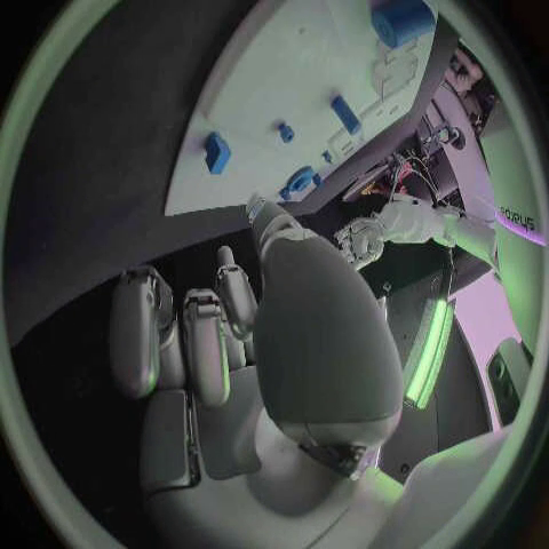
Q: I want the one farther from the camera, the surface at [318, 112] or the surface at [297, 161].
A: surface at [297, 161]
Q: Say the depth of the surface at [332, 142]. Use centimeters. Leave out the unit.
A: 21.6
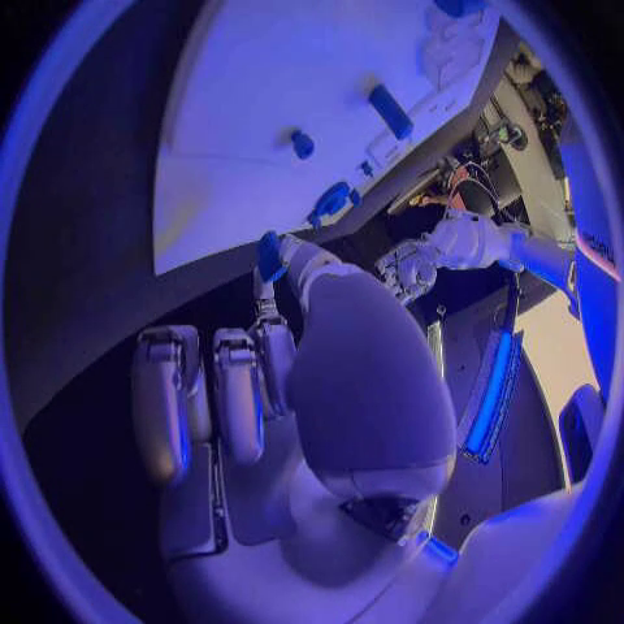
Q: Say the depth of the surface at [237, 189]. Use centimeters. Leave out the unit.
A: 12.3
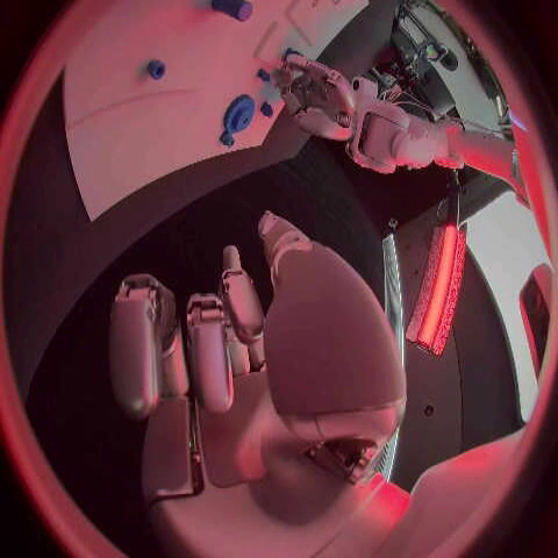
Q: Say the depth of the surface at [165, 181]. Use centimeters. Leave out the unit.
A: 20.3
